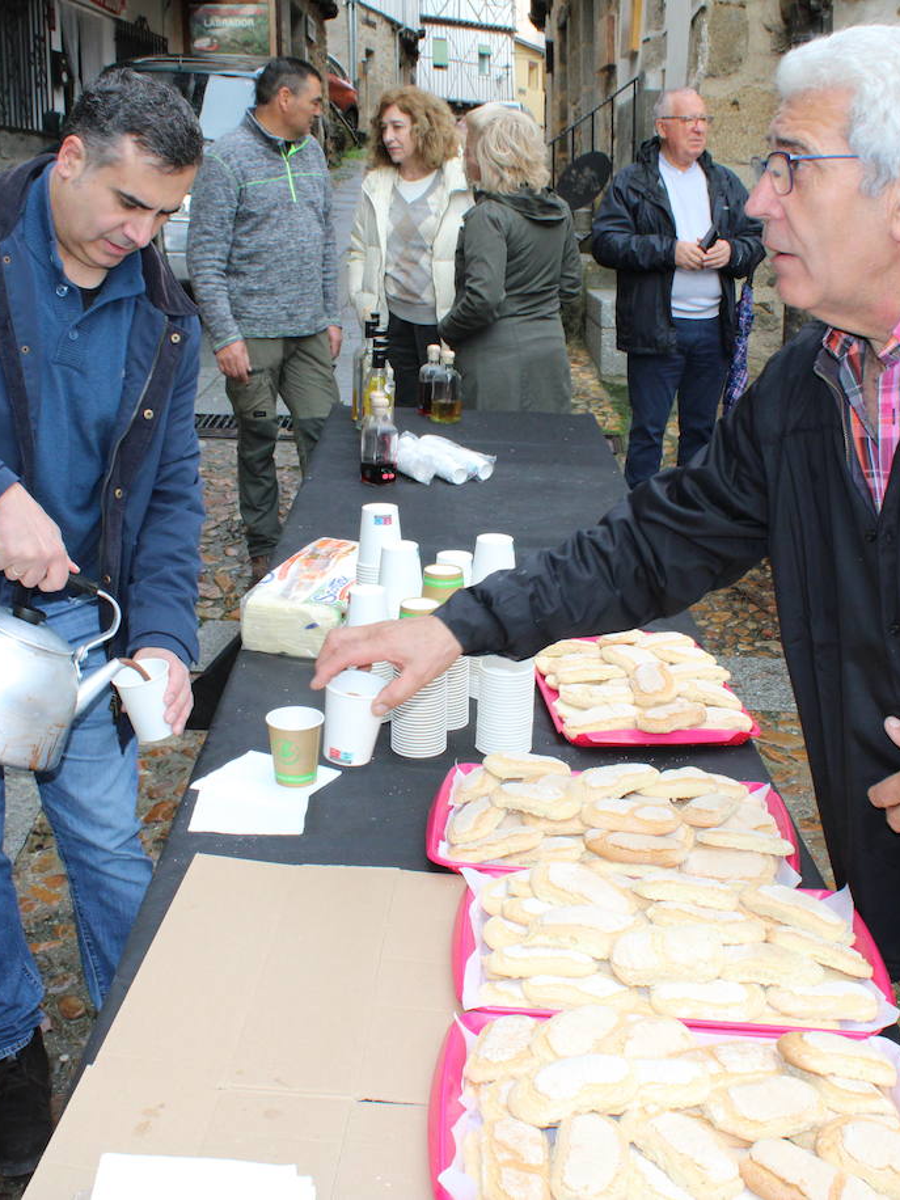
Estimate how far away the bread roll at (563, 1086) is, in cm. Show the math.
Endpoints: (507, 1103), (634, 1077)
Actual size ≈ 13.5 cm
Apparent size = √((634 - 507)² + (1103 - 1077)²) = 130 px
Focal length ≈ 1230 px
Distance from the camera = focal length × actual size / apparent size = 1230 × 13.5 / 130 = 127.7 cm
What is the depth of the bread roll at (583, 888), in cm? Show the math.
Endpoints: (530, 884), (634, 898)
Actual size ≈ 13.8 cm
Apparent size = √((634 - 530)² + (898 - 884)²) = 105 px
Distance from the camera = focal length × actual size / apparent size = 1230 × 13.8 / 105 = 161.7 cm
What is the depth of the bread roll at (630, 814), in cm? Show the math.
Endpoints: (580, 813), (681, 822)
Actual size ≈ 14.9 cm
Apparent size = √((681 - 580)² + (822 - 813)²) = 101 px
Distance from the camera = focal length × actual size / apparent size = 1230 × 14.9 / 101 = 181.5 cm
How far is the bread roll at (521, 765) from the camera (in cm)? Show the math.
Endpoints: (482, 767), (570, 767)
Actual size ≈ 13.8 cm
Apparent size = 570 - 482 = 88 px
Distance from the camera = focal length × actual size / apparent size = 1230 × 13.8 / 88 = 192.9 cm
